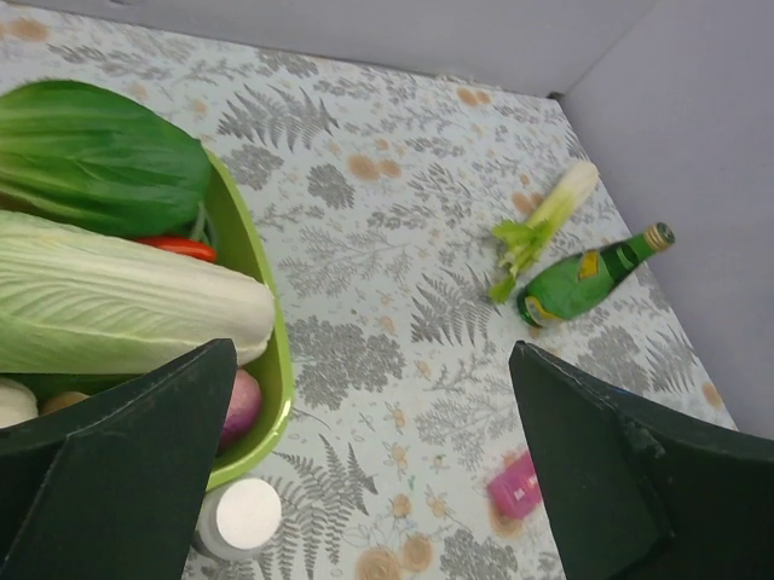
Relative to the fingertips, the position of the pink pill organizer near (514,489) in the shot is lower.
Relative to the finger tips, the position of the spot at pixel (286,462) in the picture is lower.
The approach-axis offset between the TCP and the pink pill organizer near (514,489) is 0.066 metres.
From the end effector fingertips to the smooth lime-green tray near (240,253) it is 0.257 metres.
